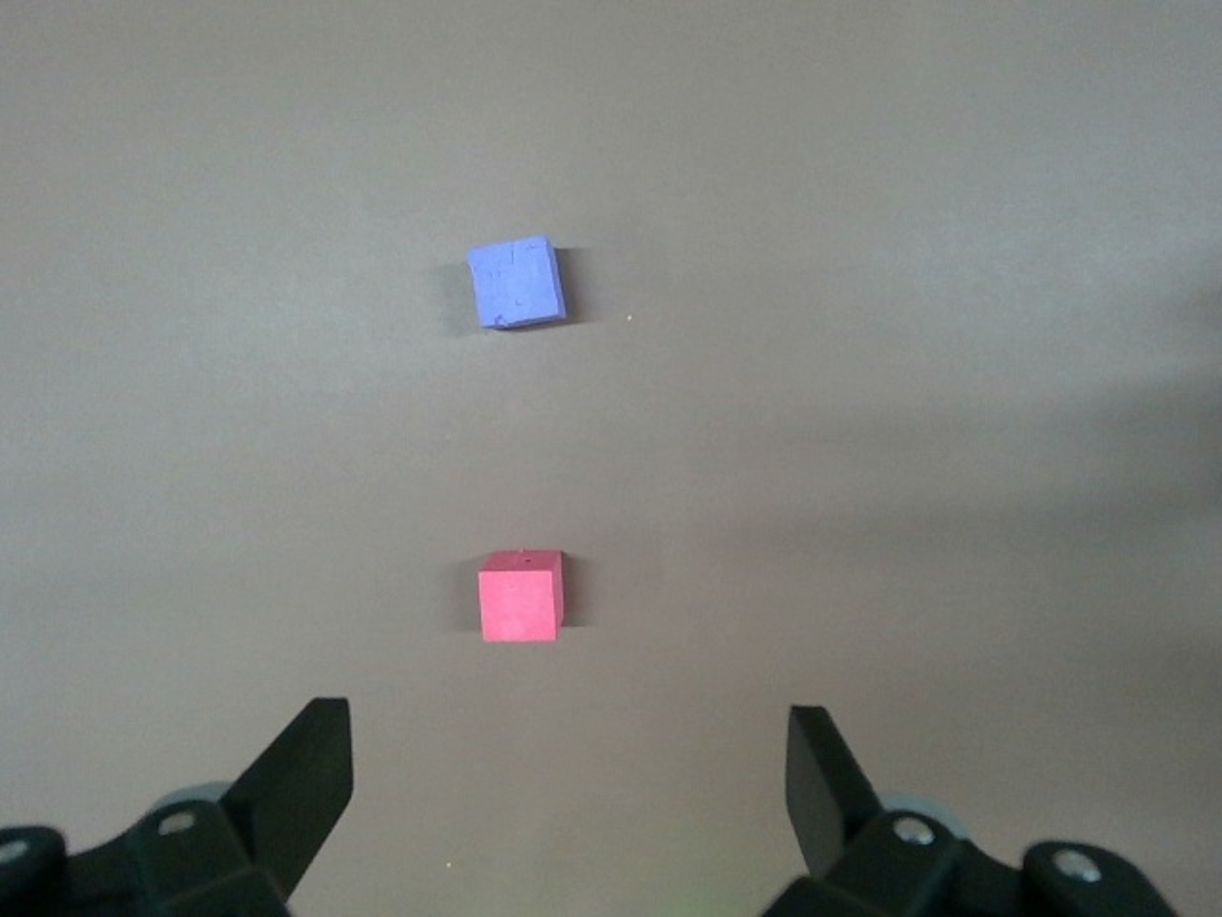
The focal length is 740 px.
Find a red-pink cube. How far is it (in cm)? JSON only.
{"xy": [520, 595], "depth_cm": 59.4}
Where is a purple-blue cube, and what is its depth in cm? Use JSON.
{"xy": [516, 283], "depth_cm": 55.7}
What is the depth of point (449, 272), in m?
0.613
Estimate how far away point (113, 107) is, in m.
0.602
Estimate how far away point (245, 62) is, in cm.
59.3
